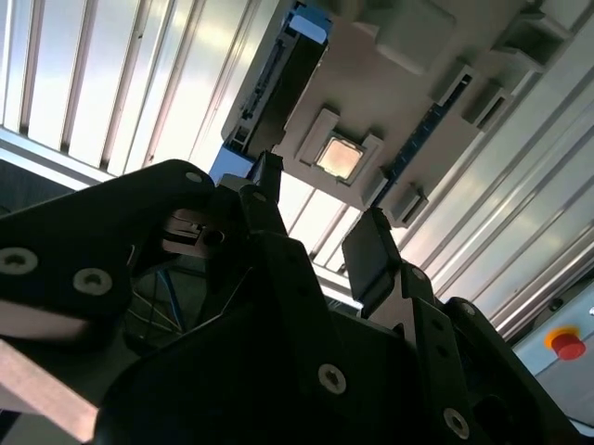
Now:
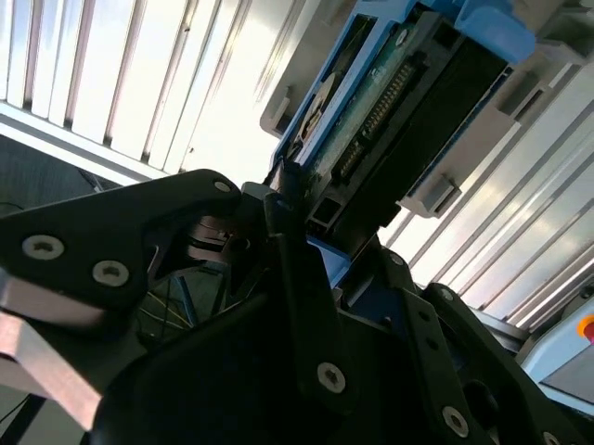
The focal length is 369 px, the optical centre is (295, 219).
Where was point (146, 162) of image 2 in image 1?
[105, 170]
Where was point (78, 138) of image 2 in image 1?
[35, 145]
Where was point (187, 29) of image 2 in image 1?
[141, 35]
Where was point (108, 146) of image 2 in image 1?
[65, 152]
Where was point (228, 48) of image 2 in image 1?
[183, 54]
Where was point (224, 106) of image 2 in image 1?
[181, 113]
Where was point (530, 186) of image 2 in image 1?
[499, 193]
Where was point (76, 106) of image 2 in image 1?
[31, 111]
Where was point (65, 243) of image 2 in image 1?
on the gripper
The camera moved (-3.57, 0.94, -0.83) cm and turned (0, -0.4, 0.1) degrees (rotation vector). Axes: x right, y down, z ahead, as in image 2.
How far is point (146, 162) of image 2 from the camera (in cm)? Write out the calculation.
Match in image 1: (105, 170)
Lens distortion: small
Corrected for the turn = (105, 170) rotated by (0, 0.4, -0.1) degrees = (108, 171)
Disparity in x = 108 − 146 = -38 px
Pixels from centre = 108 − 295 = -187 px
Depth = (focal length × move right − pixels from centre × move ahead) / disparity = (369 × (-3.57) − (-187) × (-0.83)) / (-38) = (-1317.33 − 155.21) / (-38) = -1472.54 / (-38) = 38.8 cm
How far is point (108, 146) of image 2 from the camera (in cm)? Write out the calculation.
Match in image 1: (65, 152)
Lens distortion: small
Corrected for the turn = (65, 152) rotated by (0, 0.4, -0.1) degrees = (68, 153)
Disparity in x = 68 − 108 = -40 px
Pixels from centre = 68 − 295 = -227 px
Depth = (focal length × move right − pixels from centre × move ahead) / disparity = (369 × (-3.57) − (-227) × (-0.83)) / (-40) = (-1317.33 − 188.41) / (-40) = -1505.74 / (-40) = 37.6 cm
